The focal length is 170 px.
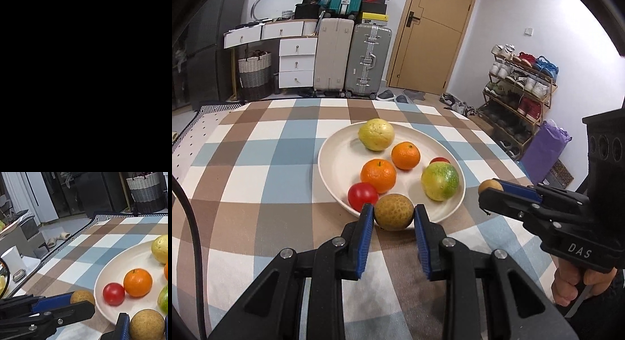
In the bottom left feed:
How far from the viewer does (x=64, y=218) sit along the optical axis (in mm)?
3381

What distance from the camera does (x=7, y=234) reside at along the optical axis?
1.374 meters

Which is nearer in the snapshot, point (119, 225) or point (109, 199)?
point (119, 225)

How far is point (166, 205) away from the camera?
181.3cm

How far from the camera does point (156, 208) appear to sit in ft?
6.059

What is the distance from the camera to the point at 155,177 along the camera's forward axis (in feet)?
5.584

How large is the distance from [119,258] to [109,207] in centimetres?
202.7

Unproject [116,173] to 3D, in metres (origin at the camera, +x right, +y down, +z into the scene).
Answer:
(0.340, -1.072, 2.065)

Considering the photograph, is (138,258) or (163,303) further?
(138,258)

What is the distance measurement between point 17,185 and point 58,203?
1160 mm

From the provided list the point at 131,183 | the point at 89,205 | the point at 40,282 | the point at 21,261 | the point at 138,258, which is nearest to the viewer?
the point at 138,258

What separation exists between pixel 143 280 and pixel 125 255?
3.83 inches

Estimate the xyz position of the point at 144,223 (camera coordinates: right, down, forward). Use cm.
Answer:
(16.8, -9.5, 47.4)

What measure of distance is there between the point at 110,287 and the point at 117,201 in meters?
2.107

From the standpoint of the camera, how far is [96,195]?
2254 millimetres

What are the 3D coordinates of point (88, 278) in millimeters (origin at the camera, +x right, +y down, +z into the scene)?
(10, 46, 353)

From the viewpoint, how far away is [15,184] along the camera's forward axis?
330.8cm

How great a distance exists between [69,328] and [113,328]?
0.077 metres

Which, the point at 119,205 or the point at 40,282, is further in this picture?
the point at 119,205

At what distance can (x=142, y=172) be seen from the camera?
1813 mm

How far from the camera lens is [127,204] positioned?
2220mm

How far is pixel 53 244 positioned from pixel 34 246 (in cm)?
34.7

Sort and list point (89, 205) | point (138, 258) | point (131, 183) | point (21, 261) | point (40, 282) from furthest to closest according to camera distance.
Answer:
1. point (89, 205)
2. point (131, 183)
3. point (21, 261)
4. point (40, 282)
5. point (138, 258)
